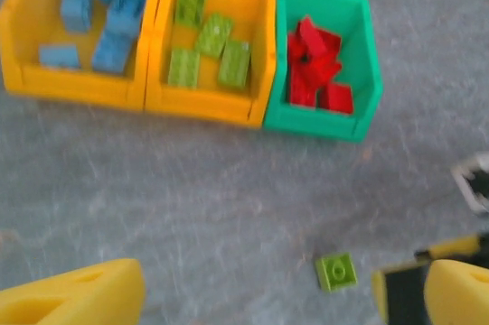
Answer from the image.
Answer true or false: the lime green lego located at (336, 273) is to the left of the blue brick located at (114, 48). false
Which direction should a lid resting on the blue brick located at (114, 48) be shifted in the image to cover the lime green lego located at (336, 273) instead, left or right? right
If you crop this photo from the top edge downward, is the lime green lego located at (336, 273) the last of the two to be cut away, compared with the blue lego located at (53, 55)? yes
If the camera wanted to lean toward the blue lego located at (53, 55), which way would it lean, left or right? left
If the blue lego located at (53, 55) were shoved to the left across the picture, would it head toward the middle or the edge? the edge
